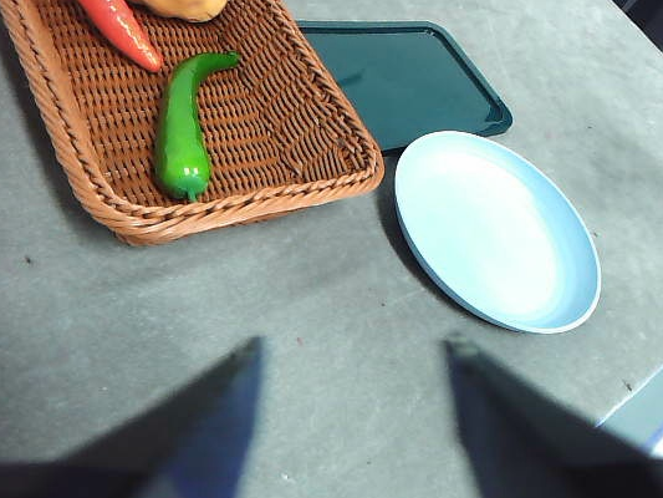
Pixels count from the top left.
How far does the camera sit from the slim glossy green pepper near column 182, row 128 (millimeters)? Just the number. 352
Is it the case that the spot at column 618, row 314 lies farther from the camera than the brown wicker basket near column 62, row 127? Yes.
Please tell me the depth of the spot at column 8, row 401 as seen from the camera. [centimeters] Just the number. 27.4
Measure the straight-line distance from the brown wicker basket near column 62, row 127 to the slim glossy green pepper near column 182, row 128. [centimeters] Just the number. 7.3
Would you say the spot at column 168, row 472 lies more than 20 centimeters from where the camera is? No.
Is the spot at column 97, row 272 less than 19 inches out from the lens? Yes.
